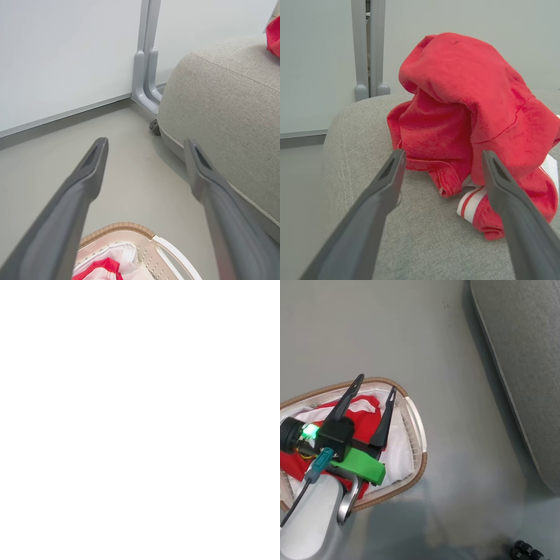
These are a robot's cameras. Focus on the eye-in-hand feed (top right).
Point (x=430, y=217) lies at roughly 19 cm from the camera.
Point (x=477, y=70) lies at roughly 15 cm from the camera.
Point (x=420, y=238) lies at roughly 17 cm from the camera.
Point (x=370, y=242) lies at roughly 7 cm from the camera.
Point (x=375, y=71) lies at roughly 60 cm from the camera.
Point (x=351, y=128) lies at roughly 30 cm from the camera.
